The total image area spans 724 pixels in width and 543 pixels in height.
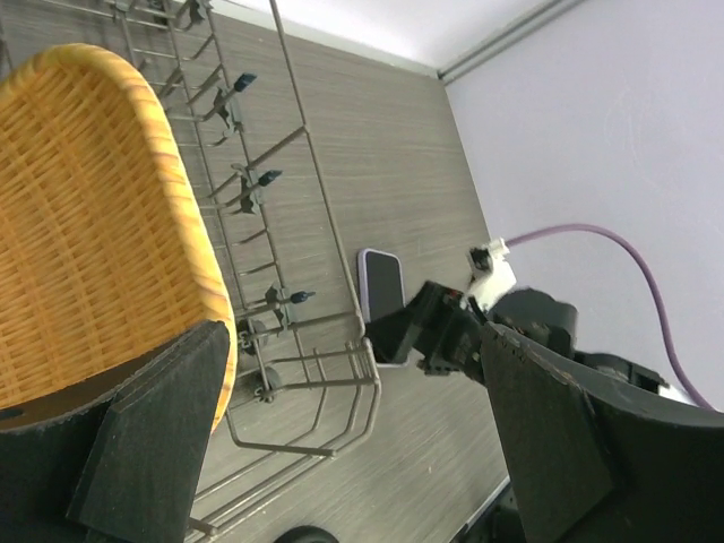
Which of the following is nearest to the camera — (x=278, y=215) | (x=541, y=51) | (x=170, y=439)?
(x=170, y=439)

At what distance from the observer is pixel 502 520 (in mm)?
622

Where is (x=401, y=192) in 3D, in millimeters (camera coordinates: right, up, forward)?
(58, 123, 678)

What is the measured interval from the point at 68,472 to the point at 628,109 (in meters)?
0.845

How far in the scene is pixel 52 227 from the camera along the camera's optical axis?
0.755ft

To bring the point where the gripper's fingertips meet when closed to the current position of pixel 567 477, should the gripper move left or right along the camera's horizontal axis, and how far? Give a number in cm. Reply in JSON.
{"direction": "right", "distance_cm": 4.4}

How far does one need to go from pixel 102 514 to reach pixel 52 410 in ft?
0.066

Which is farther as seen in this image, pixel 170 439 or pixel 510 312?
pixel 510 312

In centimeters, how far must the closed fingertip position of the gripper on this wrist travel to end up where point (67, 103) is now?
17.7

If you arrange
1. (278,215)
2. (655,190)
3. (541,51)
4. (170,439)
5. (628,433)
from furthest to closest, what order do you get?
(541,51) → (655,190) → (278,215) → (170,439) → (628,433)

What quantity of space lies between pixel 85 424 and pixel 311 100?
576mm

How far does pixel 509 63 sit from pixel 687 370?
1.994 ft

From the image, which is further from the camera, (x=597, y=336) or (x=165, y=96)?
(x=597, y=336)

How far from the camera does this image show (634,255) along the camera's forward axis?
72.4 centimetres

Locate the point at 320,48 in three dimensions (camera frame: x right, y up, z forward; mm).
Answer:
(-60, 320, 626)

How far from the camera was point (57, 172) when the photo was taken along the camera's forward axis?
0.725 ft

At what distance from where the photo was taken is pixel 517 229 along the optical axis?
848 mm

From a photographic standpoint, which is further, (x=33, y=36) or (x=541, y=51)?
(x=541, y=51)

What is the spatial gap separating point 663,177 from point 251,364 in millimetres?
675

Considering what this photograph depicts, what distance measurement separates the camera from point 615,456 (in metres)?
0.072

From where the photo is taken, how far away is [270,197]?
50.0 cm

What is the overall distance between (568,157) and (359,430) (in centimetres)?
59.0

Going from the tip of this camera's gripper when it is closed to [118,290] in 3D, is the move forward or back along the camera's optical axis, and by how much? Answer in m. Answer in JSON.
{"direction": "forward", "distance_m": 0.068}

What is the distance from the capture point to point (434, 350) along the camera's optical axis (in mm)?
477

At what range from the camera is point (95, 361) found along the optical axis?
0.747ft

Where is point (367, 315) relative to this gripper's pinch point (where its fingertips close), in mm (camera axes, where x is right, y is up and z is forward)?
(8, -33, 404)

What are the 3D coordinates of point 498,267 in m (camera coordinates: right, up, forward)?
(0.144, 0.007, 0.474)
